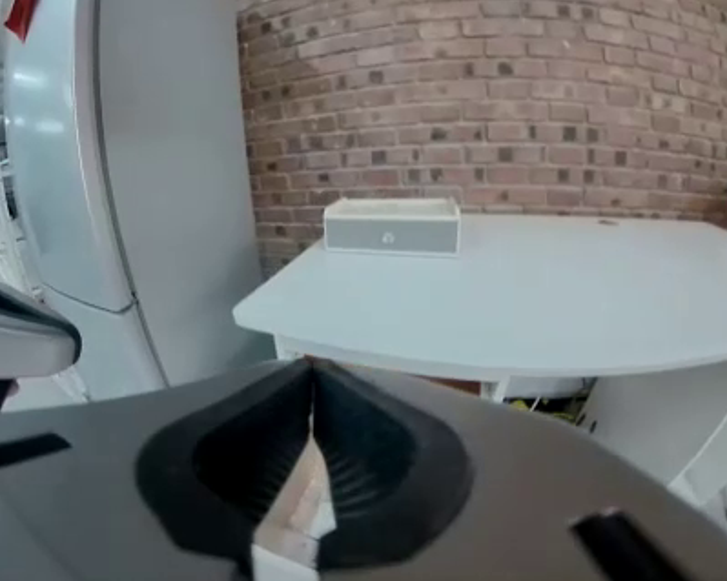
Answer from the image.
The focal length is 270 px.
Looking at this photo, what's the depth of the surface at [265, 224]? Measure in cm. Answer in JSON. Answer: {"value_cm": 93.8}
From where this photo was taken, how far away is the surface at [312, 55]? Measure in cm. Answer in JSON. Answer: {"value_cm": 63.1}
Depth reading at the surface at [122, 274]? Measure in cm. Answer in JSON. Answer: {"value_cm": 40.8}
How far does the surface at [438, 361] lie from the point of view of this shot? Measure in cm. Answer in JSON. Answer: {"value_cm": 28.7}
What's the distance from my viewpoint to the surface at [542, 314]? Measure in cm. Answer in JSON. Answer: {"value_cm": 34.3}
